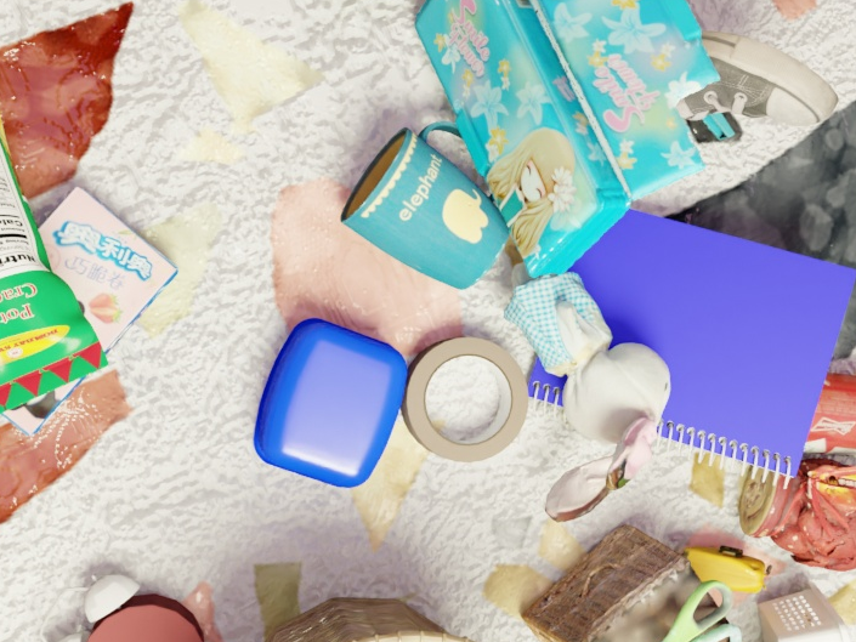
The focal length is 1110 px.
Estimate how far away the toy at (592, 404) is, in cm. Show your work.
Opposite edges: (516, 265), (568, 521)
True span ≈ 19.1 cm
Apparent span = √((568 - 516)² + (521 - 265)²) = 261 px
Depth = focal length × true span / apparent span = 1110 × 19.1 / 261 = 81.2 cm
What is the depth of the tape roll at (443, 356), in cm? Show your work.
Opposite edges: (403, 399), (528, 399)
True span ≈ 9.5 cm
Apparent span = 528 - 403 = 125 px
Depth = focal length × true span / apparent span = 1110 × 9.5 / 125 = 84.4 cm
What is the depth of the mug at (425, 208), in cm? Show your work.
Opposite edges: (366, 169), (495, 259)
True span ≈ 11.5 cm
Apparent span = √((495 - 366)² + (259 - 169)²) = 157 px
Depth = focal length × true span / apparent span = 1110 × 11.5 / 157 = 81.3 cm
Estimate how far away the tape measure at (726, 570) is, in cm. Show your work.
Opposite edges: (685, 554), (764, 579)
True span ≈ 6.6 cm
Apparent span = √((764 - 685)² + (579 - 554)²) = 83 px
Depth = focal length × true span / apparent span = 1110 × 6.6 / 83 = 88.3 cm
